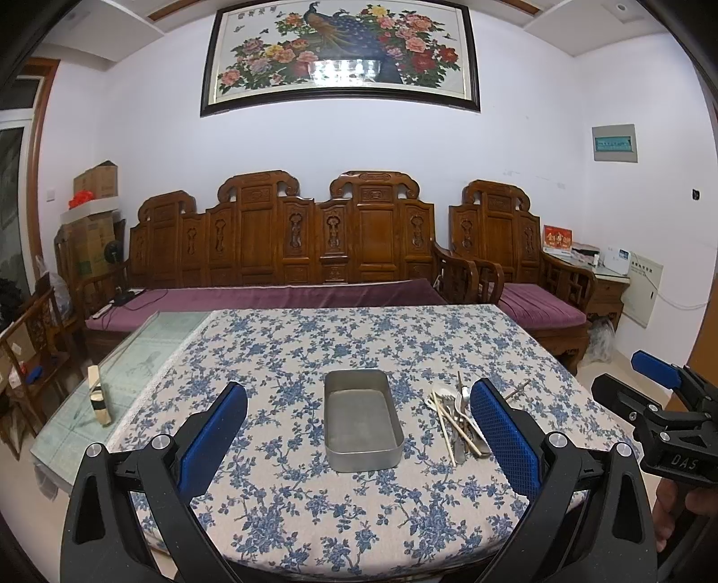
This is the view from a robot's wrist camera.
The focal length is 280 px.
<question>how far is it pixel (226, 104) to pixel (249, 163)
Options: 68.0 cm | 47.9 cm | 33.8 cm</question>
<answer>47.9 cm</answer>
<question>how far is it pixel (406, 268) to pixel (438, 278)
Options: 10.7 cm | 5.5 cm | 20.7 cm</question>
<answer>20.7 cm</answer>
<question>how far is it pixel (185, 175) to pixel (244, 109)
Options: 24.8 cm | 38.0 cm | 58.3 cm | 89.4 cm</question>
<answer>58.3 cm</answer>
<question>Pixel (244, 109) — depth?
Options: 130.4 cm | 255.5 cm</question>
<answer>130.4 cm</answer>
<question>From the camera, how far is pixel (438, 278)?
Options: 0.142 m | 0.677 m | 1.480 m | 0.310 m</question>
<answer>1.480 m</answer>
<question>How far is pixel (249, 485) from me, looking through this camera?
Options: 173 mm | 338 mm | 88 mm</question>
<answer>338 mm</answer>
